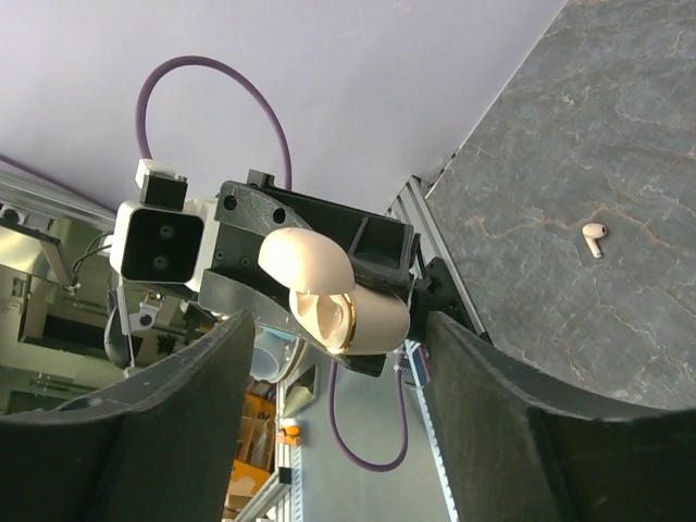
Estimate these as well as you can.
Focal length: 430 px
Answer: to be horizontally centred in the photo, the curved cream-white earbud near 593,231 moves left.
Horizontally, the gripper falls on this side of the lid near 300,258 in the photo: right
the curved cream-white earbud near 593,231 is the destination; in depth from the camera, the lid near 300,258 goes farther
